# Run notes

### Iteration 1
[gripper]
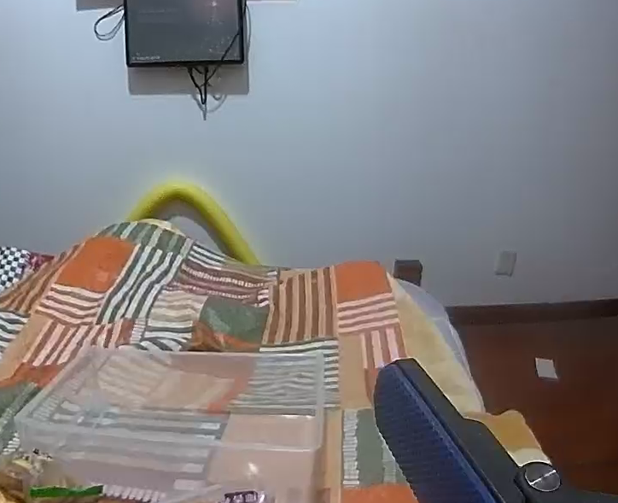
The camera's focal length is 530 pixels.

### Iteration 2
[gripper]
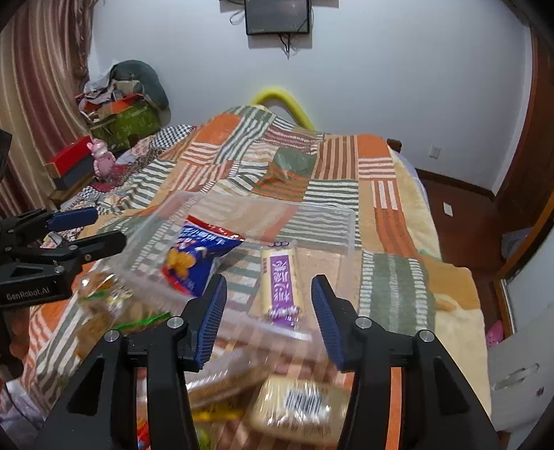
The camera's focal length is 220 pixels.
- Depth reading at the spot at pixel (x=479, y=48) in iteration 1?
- 5.7 feet
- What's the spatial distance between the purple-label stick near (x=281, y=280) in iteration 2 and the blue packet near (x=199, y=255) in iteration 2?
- 0.3 feet
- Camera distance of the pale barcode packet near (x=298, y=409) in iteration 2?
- 0.4 feet
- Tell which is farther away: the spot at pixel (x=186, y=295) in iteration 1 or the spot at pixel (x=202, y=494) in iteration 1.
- the spot at pixel (x=186, y=295) in iteration 1
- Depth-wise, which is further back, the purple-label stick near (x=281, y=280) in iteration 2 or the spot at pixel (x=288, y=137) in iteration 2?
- the spot at pixel (x=288, y=137) in iteration 2
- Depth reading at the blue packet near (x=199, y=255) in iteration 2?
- 0.8 feet
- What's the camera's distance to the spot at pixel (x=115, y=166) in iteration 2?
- 2.8 feet
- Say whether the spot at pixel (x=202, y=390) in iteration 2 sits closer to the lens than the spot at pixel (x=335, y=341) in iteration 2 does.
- no
